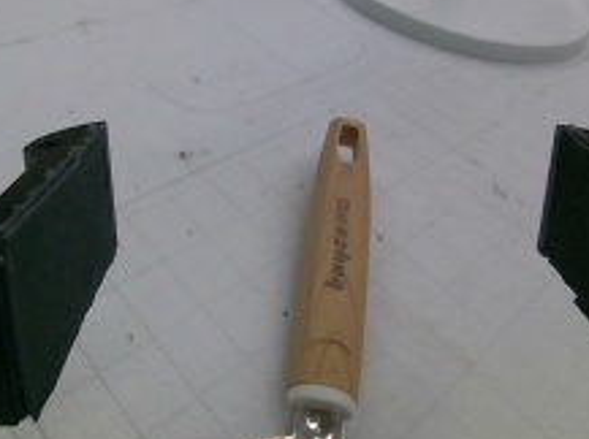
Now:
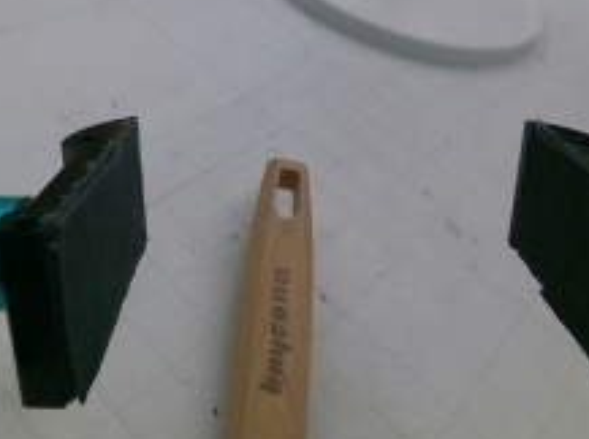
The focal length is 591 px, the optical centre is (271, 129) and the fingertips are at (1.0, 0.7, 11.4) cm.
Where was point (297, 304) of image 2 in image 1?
[356, 229]
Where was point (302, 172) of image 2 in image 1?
[361, 129]
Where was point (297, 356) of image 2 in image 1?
[356, 266]
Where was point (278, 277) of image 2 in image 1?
[340, 205]
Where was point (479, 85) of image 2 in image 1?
[527, 78]
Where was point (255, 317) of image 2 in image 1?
[320, 234]
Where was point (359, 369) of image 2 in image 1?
[411, 292]
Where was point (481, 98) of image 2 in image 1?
[529, 89]
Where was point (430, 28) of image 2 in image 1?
[479, 28]
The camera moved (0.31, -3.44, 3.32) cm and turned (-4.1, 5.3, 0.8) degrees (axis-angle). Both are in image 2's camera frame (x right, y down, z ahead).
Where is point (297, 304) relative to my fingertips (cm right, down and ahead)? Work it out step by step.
In image 1: (356, 229)
Lens distortion: small
Without the rotation = (356, 229) rotated by (4.1, -5.3, -0.8) degrees = (301, 184)
Shift in y = 184 - 304 = -120 px
Pixels from centre = 184 - 129 = 55 px
Depth = (focal length * move down - pixels from centre * move ahead) / shift = (591 * (-3.44) - 55 * 3.32) / (-120) = (-2033.04 - 182.6) / (-120) = -2215.64 / (-120) = 18.5 cm
Right of the camera = (x - centre x) * depth / focal length = (297 - 271) * 18.5 / 591 = 0.8 cm
Down from the camera = (y - centre y) * depth / focal length = (304 - 129) * 18.5 / 591 = 5.5 cm
From the fingertips = (right, down, depth) - fingertips = (0.8, 5.5, 18.5) - (1.0, 0.7, 11.4) = (-0.2, 4.8, 7.1) cm
Would the fingertips close on that exact spot? no
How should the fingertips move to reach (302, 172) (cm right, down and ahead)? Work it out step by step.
In image 1: (361, 129)
Lens distortion: small
Without the rotation = (361, 129) rotated by (4.1, -5.3, -0.8) degrees = (306, 86)
Shift in y = 86 - 172 = -86 px
Pixels from centre = 86 - 129 = -43 px
Depth = (focal length * move down - pixels from centre * move ahead) / shift = (591 * (-3.44) - (-43) * 3.32) / (-86) = (-2033.04 - (-142.76)) / (-86) = -1890.28 / (-86) = 22.0 cm
Right of the camera = (x - centre x) * depth / focal length = (302 - 271) * 22.0 / 591 = 1.2 cm
Down from the camera = (y - centre y) * depth / focal length = (172 - 129) * 22.0 / 591 = 1.6 cm
From the fingertips = (right, down, depth) - fingertips = (1.2, 1.6, 22.0) - (1.0, 0.7, 11.4) = (0.2, 0.9, 10.6) cm
Would the fingertips close on that exact spot? no
